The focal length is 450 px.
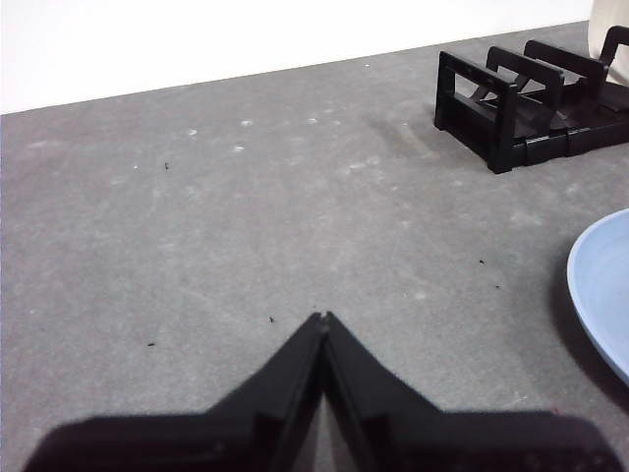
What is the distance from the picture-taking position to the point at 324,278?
30.1 cm

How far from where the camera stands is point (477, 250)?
312 millimetres

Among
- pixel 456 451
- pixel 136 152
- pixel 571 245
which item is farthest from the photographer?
pixel 136 152

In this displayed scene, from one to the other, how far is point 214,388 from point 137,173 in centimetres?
28.7

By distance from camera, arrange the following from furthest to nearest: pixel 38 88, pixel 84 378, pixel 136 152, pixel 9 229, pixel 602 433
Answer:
pixel 38 88, pixel 136 152, pixel 9 229, pixel 84 378, pixel 602 433

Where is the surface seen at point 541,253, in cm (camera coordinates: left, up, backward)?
(-14.8, -1.1, -30.4)

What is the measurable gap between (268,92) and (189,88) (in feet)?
0.44

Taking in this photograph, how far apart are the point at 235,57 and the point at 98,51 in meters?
0.19

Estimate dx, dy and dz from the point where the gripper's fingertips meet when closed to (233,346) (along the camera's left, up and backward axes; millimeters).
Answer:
(52, -34, -137)

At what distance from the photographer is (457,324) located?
260 millimetres

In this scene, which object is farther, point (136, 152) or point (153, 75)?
point (153, 75)

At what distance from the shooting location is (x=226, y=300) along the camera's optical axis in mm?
292

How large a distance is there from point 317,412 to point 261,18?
0.67m

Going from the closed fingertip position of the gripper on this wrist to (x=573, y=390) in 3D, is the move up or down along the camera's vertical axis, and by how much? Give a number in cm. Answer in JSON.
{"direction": "down", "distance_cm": 4.6}

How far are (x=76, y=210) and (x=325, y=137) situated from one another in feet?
0.83

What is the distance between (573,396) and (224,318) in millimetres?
195

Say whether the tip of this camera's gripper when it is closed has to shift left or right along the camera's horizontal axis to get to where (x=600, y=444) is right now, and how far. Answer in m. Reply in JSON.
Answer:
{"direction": "right", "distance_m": 0.031}

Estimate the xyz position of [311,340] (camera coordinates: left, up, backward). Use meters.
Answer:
(0.003, -0.025, -0.108)

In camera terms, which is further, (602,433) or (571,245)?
(571,245)

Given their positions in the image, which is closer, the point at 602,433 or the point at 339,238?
the point at 602,433

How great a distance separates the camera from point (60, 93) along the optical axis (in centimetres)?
65.2

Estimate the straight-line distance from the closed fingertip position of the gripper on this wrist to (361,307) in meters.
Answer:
0.16

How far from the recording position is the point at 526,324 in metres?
0.26

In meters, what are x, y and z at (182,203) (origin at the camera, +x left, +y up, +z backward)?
(0.124, 0.030, -0.397)

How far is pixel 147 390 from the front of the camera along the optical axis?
0.24 meters

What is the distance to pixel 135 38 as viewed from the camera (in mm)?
637

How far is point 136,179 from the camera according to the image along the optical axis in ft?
1.45
